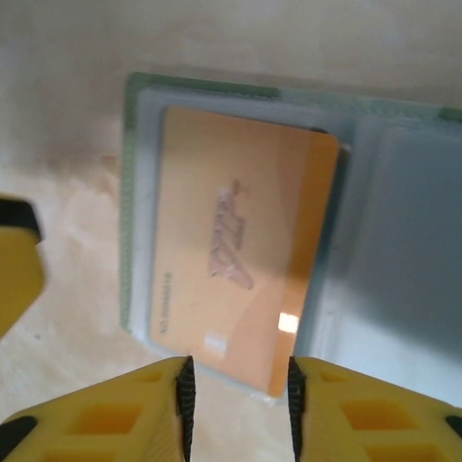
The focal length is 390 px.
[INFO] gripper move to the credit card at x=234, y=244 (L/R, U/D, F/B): left by 2mm, up by 16mm, forward by 37mm
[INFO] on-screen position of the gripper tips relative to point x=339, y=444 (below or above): above
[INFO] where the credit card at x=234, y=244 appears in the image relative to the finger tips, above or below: above
